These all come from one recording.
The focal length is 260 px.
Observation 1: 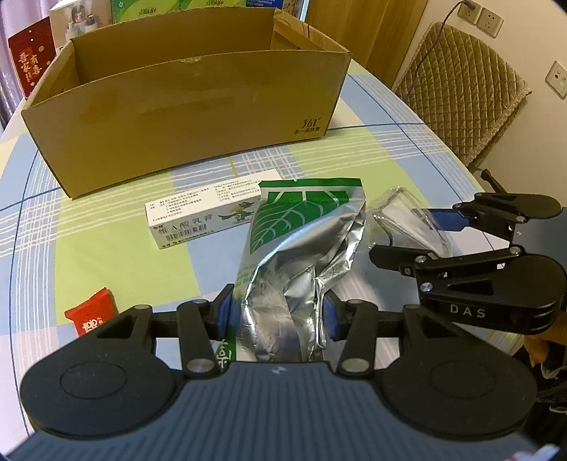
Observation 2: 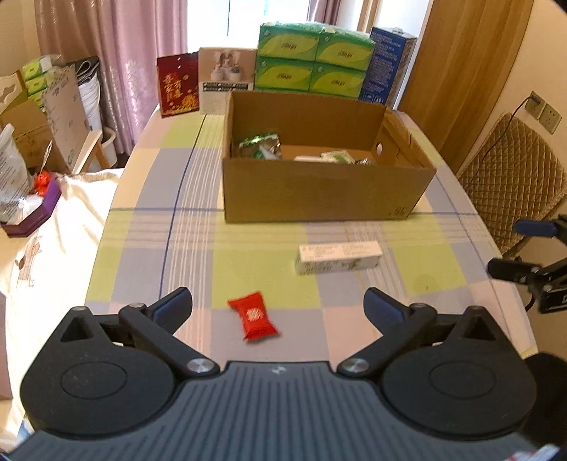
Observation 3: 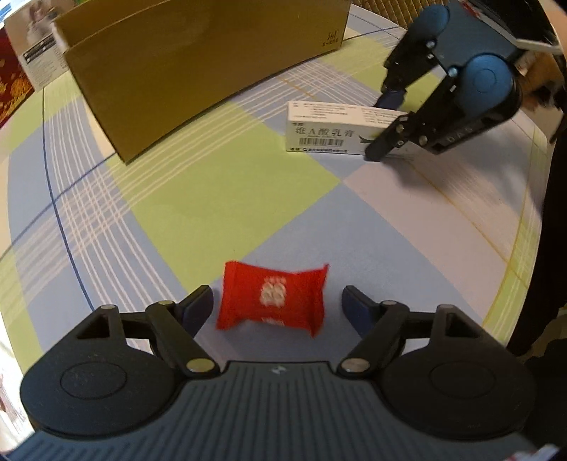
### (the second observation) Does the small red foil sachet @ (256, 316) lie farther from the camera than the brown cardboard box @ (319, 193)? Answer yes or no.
no

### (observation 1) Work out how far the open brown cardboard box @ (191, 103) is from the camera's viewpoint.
213 mm

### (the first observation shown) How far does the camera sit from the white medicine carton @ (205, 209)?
207 mm

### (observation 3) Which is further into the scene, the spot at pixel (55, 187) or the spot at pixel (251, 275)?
the spot at pixel (55, 187)

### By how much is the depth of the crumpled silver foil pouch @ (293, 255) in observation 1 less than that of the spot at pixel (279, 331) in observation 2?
185 mm

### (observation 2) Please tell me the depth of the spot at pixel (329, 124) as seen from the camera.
514 mm

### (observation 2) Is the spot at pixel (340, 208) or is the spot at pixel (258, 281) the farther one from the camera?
the spot at pixel (340, 208)

